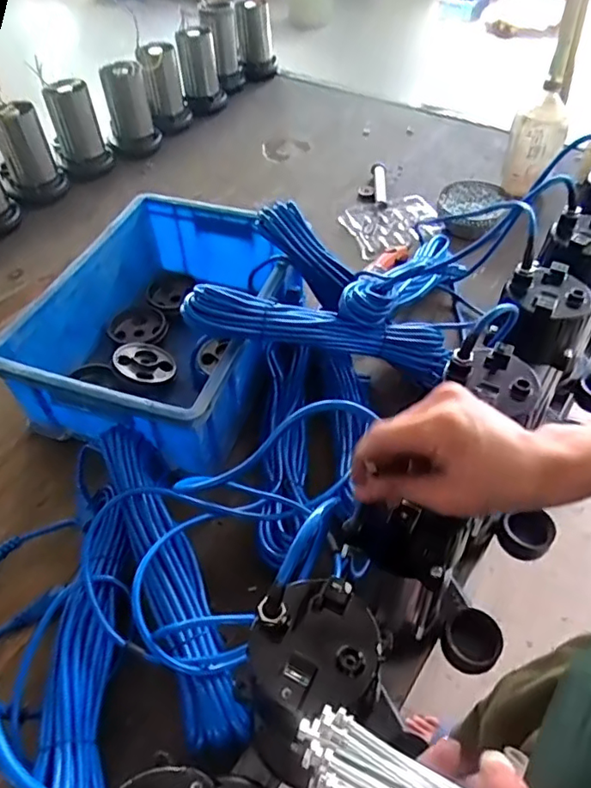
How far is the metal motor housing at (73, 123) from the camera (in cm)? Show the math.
Opposite edges: (58, 81), (94, 178)
Actual span ≈ 21.9 cm
Apparent span = √((94 - 58)² + (178 - 81)²) = 103 px
Focal length ≈ 560 px
Distance = focal length · actual span / apparent span = 560 · 21.9 / 103 = 119.1 cm
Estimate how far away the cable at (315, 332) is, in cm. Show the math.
Opposite edges: (184, 298), (449, 359)
Actual span ≈ 34.2 cm
Apparent span = √((449 - 184)² + (359 - 298)²) = 272 px
Distance = focal length · actual span / apparent span = 560 · 34.2 / 272 = 70.4 cm
